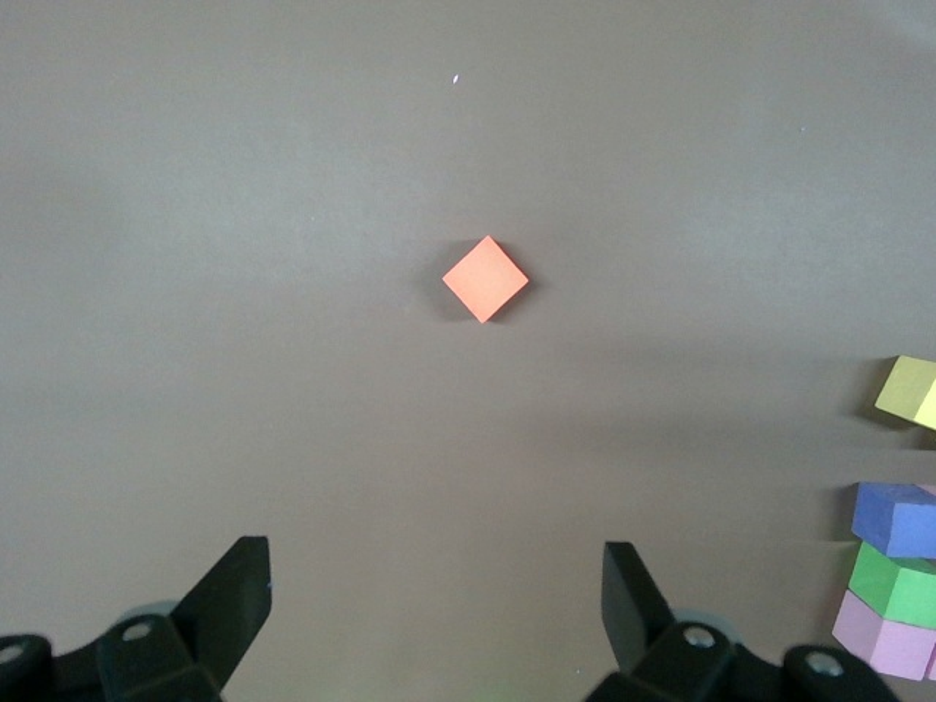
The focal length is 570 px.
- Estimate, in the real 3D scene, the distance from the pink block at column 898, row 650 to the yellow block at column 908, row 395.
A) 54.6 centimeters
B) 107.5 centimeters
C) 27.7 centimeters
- C
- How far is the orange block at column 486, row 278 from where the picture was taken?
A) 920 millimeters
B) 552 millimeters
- B
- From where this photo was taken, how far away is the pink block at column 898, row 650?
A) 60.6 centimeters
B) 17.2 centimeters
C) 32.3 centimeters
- A
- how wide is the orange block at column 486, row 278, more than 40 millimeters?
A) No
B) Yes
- B
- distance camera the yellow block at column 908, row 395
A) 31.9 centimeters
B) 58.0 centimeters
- B
